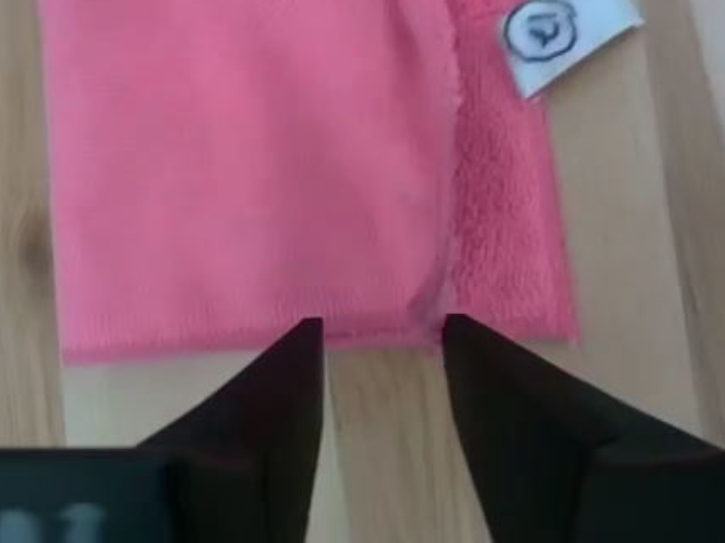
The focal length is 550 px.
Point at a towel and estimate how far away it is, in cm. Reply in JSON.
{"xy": [282, 112], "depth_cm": 15.0}
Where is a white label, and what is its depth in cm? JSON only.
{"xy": [582, 12], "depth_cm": 13.3}
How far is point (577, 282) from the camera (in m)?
0.137
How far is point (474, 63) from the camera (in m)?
0.140
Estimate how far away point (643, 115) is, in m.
0.134
